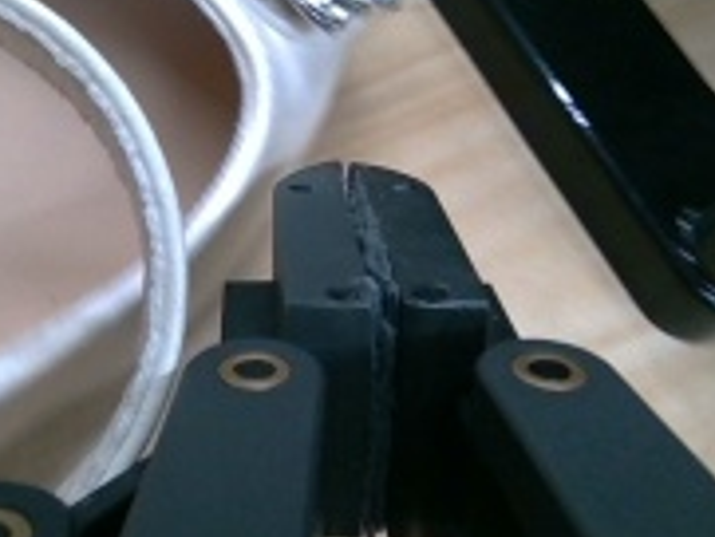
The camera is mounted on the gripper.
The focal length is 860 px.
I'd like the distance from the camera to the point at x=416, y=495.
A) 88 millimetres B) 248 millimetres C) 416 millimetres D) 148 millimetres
A)

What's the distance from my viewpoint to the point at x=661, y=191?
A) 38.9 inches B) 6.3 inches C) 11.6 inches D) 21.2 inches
B)

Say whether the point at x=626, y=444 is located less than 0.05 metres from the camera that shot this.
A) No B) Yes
A)

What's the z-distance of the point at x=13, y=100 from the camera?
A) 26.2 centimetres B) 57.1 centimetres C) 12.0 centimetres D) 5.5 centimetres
C)

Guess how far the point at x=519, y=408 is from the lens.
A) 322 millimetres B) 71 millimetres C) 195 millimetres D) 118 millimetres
B)

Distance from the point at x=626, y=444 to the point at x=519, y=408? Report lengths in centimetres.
0.8 centimetres

